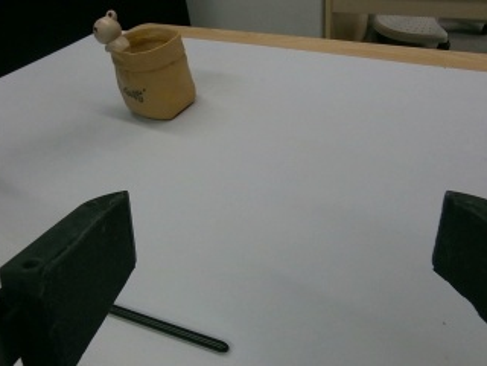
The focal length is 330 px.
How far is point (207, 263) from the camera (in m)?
0.223
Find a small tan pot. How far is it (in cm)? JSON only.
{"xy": [155, 86], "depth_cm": 33.5}
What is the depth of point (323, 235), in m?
0.227
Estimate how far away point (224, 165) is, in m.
0.295
